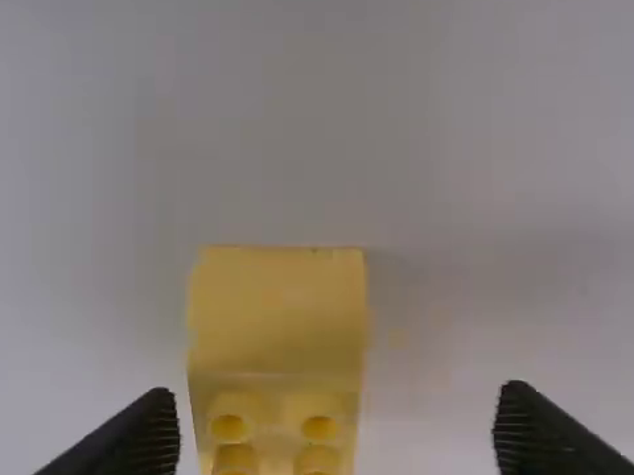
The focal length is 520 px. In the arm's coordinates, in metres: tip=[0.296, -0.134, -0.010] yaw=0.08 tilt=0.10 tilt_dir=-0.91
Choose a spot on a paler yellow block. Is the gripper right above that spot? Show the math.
Paler yellow block: at (276, 314)
Going straight down, the gripper lands at: (338, 414)
Gap right in the picture ≈ -0.011 m
Gap up in the picture ≈ 0.018 m
Picture right, in the arm's axes = (cos(yaw), sin(yaw)) = (cos(0.08), sin(0.08)) = (0.997, 0.080)
Picture up, in the arm's axes = (-sin(yaw), cos(yaw)) = (-0.080, 0.997)
Move = gap right × picture right + gap up × picture up = -0.011 × (0.997, 0.080) + 0.018 × (-0.080, 0.997) = (-0.012, 0.017) m
New position = tip + move = (0.296, -0.134) + (-0.012, 0.017) = (0.284, -0.117) m
Distance to move = √((-0.012)² + 0.017²) = 0.021 m
Lined up (within 0.02 m)? 0.021 ≥ 0.02, so no
